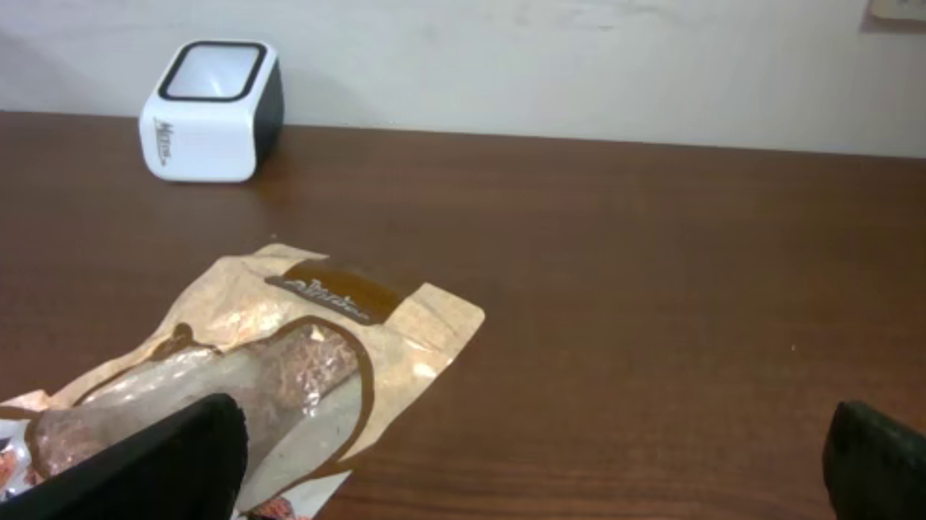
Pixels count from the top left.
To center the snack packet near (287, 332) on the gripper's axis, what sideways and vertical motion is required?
Go 0.126 m left and 0.115 m down.
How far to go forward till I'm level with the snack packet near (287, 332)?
That'd be 0.181 m.
